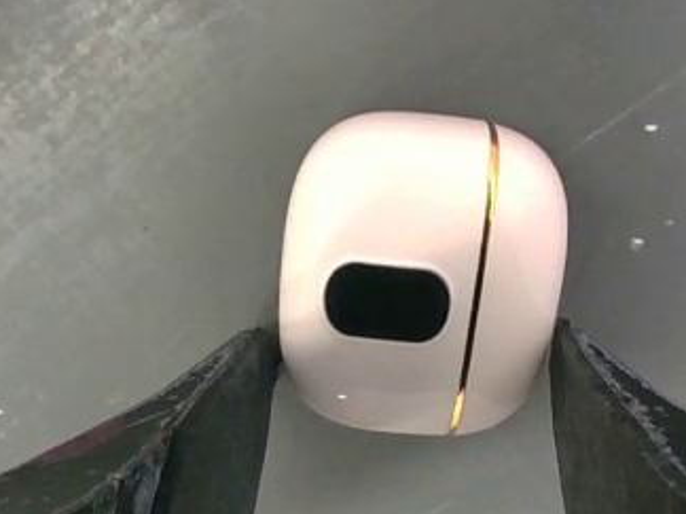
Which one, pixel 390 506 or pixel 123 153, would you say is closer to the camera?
pixel 123 153

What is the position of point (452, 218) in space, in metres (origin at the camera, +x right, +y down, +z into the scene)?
(0.016, -0.006, 0.123)

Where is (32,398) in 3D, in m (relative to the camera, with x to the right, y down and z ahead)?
(-0.056, 0.026, 0.159)

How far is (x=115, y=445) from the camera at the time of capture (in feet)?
0.310

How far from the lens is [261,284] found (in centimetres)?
15.1

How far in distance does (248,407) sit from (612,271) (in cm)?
7.0

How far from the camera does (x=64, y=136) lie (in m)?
0.142

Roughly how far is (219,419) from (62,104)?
0.200ft

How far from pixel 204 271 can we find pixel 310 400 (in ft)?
0.100

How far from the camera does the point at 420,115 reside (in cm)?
13.5

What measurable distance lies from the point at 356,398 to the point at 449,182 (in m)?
0.038

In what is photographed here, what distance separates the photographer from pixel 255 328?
14.4 centimetres

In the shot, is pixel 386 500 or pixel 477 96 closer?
pixel 477 96

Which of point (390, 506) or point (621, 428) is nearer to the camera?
point (621, 428)

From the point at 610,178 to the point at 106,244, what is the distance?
0.292 feet

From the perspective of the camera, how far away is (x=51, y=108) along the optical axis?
0.459 ft

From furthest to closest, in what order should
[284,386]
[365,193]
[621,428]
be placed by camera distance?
1. [284,386]
2. [365,193]
3. [621,428]

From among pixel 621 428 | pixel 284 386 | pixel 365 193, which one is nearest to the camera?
pixel 621 428

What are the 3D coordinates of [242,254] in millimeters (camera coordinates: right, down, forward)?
(-17, 0, 149)

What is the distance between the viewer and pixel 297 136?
5.56 inches

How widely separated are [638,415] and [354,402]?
0.163 feet

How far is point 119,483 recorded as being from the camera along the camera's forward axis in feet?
0.272

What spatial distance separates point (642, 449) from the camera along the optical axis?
0.089m
